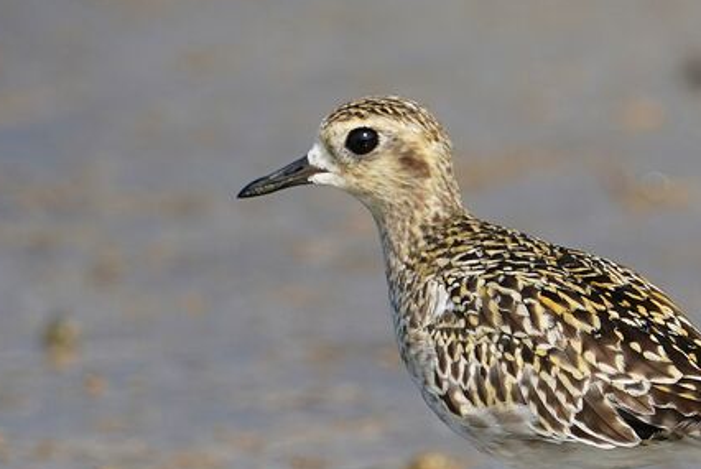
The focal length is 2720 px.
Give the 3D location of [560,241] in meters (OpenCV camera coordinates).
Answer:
(0.98, 0.03, 12.72)

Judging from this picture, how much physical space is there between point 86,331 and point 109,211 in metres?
1.79

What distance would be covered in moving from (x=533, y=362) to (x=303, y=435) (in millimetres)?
2931

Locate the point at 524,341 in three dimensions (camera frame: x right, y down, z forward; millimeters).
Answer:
(504, 310, 7903)

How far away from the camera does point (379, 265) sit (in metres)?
12.6

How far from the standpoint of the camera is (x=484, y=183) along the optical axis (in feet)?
44.7

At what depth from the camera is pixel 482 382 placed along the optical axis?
794 centimetres

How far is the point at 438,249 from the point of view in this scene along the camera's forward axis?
28.6 ft

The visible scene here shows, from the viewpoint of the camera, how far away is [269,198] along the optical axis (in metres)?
13.7

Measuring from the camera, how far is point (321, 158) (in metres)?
9.12

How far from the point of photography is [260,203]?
1370 cm

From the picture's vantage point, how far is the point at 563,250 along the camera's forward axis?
335 inches

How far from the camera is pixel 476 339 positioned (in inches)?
317

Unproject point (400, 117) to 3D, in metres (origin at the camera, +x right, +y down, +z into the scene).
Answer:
(0.16, -0.38, 8.98)

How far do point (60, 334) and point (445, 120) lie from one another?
136 inches
